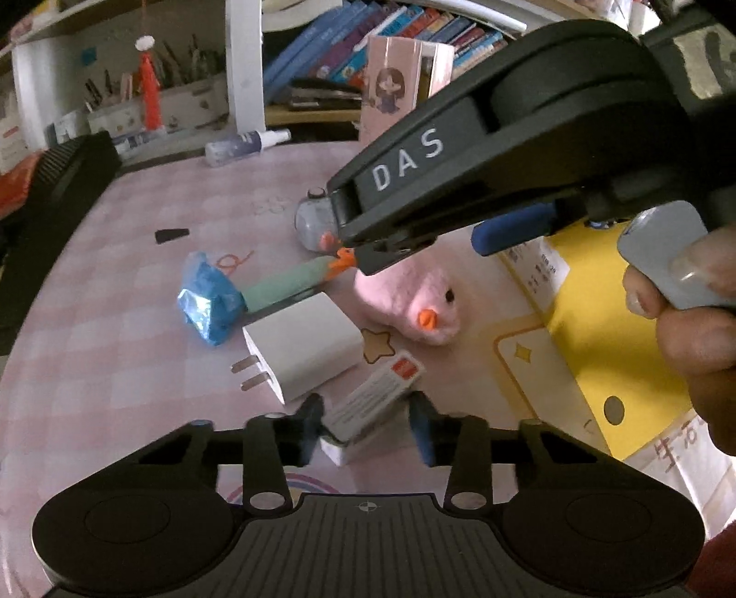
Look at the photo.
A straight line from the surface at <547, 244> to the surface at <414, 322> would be 0.118 m long.
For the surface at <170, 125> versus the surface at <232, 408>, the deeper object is the surface at <170, 125>.
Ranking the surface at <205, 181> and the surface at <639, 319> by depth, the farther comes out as the surface at <205, 181>.
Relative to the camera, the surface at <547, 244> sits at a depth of 0.216 m.
